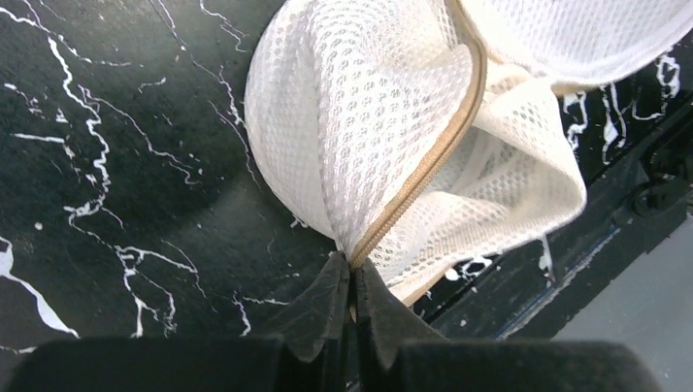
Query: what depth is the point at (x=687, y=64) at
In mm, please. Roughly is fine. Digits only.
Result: 353
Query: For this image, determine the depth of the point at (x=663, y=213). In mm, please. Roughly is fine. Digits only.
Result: 403
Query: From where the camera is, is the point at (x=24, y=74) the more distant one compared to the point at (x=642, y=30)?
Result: no
